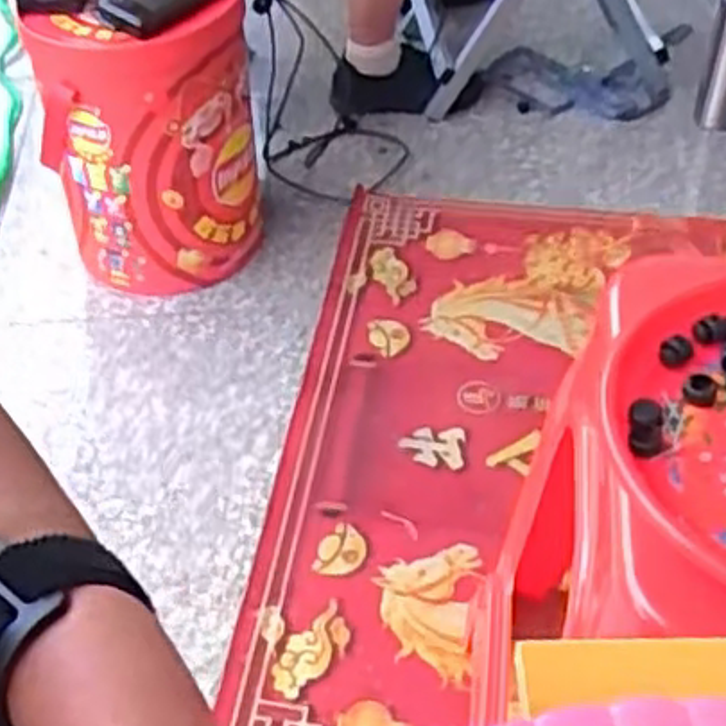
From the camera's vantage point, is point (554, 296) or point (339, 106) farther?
point (339, 106)

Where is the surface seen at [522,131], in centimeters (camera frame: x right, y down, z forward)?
(23.3, -34.0, 163.9)

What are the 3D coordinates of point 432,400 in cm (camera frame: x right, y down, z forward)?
(7.8, 4.3, 123.8)

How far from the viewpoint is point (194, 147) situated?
48.81 inches

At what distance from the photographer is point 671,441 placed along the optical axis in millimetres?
577

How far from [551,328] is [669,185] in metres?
0.32

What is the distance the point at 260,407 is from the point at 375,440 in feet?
0.44

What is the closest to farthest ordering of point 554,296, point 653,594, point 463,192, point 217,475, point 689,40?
point 653,594 → point 217,475 → point 554,296 → point 463,192 → point 689,40

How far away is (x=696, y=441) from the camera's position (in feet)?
1.90

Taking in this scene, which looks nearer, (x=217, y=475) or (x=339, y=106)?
(x=217, y=475)

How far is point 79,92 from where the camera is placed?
1175 millimetres

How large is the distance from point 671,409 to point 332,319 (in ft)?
2.62

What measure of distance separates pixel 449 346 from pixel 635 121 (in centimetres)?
56.0

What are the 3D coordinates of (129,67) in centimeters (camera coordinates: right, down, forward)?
(-24.7, -31.2, 114.8)

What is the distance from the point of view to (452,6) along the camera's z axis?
184.7 cm

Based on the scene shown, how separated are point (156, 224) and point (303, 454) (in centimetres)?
33.1

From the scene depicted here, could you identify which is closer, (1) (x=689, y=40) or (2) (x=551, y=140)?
(2) (x=551, y=140)

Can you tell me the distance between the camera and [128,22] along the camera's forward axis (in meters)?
1.14

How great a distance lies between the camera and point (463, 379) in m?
1.26

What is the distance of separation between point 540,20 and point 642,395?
139.7 centimetres

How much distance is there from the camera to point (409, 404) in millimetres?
1236

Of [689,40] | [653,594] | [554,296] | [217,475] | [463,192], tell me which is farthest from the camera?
[689,40]

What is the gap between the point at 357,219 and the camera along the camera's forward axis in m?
1.47
